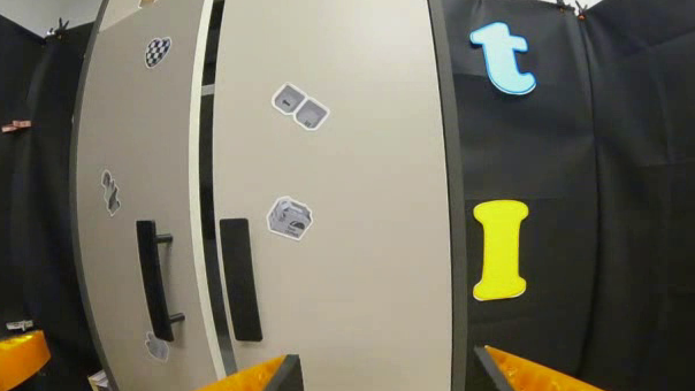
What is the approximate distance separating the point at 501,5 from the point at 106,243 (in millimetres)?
1255

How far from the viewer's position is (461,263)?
1.192 ft

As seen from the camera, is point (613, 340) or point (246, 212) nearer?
point (246, 212)

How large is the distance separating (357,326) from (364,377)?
7.4cm

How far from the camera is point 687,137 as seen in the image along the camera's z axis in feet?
2.021

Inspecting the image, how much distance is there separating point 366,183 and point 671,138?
88.6 cm

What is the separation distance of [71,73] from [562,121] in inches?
60.61

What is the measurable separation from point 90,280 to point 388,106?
0.450 metres

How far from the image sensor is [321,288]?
14.42 inches

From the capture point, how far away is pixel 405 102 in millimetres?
373

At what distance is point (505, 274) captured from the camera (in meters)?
0.981

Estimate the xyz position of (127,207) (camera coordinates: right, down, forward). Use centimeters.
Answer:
(-24.9, 1.6, 36.3)

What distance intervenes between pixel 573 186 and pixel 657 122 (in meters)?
0.348

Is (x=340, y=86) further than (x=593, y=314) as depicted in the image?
No

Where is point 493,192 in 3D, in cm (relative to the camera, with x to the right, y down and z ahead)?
(40.4, -0.8, 96.9)

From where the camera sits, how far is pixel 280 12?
0.388 meters

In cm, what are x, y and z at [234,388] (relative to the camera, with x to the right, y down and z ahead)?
(-4.3, 7.9, 11.3)

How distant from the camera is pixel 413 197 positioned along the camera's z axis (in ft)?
1.209

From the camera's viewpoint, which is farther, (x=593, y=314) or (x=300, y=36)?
(x=593, y=314)

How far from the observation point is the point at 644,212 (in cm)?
78.2

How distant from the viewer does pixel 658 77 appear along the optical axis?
0.685 metres
